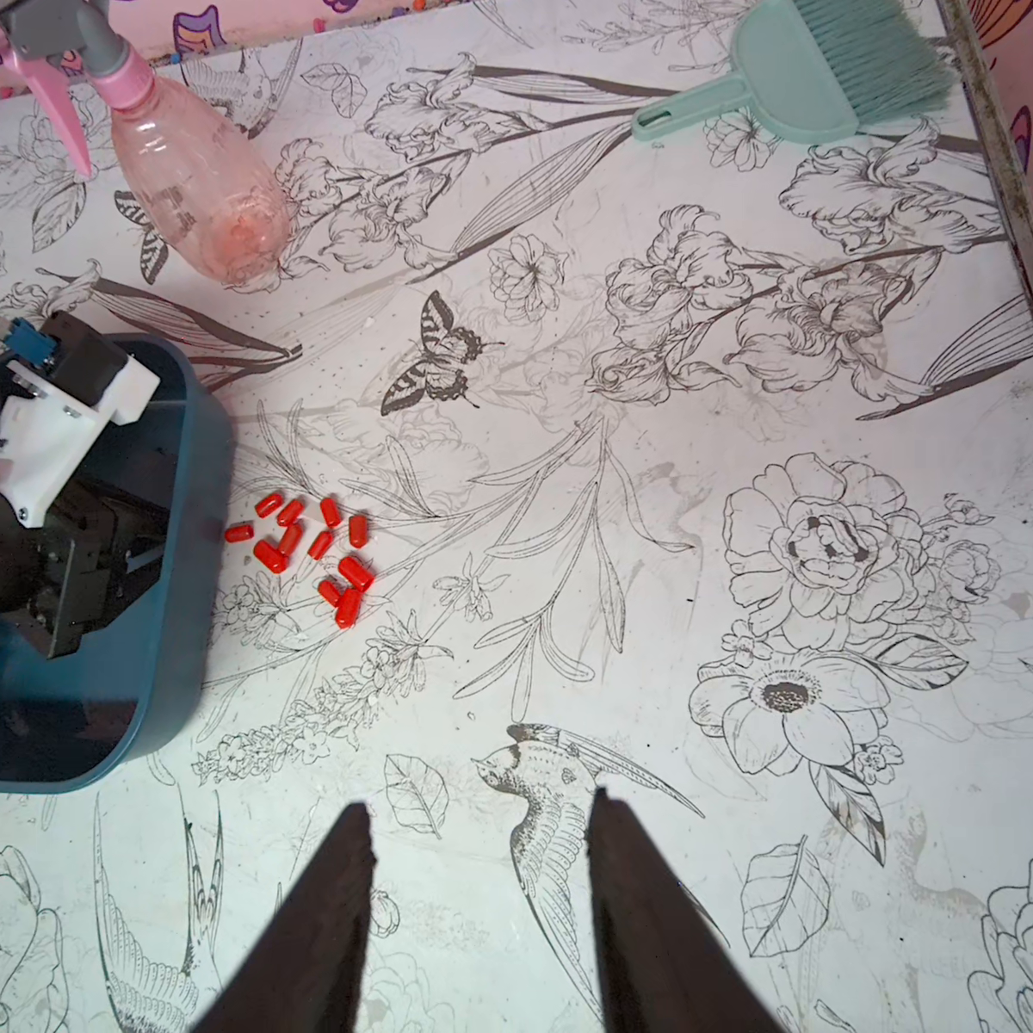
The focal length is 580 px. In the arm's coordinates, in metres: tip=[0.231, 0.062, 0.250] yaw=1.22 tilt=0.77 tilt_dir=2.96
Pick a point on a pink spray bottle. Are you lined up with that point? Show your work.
Pink spray bottle: pixel (200, 196)
Spot straight below the gripper: (556, 737)
Offset right in the image ≈ -0.212 m
Offset up in the image ≈ 0.304 m
Image right, in the arm's axes = (cos(yaw), sin(yaw)) = (cos(1.22), sin(1.22)) = (0.344, 0.939)
Image up, in the arm's axes = (-sin(yaw), cos(yaw)) = (-0.939, 0.344)
Move = offset right × image right + offset up × image up = -0.212 × (0.344, 0.939) + 0.304 × (-0.939, 0.344) = (-0.358, -0.094) m
Goal = tip + move = (0.231, 0.062) + (-0.358, -0.094) = (-0.127, -0.032) m
Length of the move = √((-0.358)² + (-0.094)²) = 0.370 m
Lined up (within 0.02 m)? 0.370 ≥ 0.02, so no
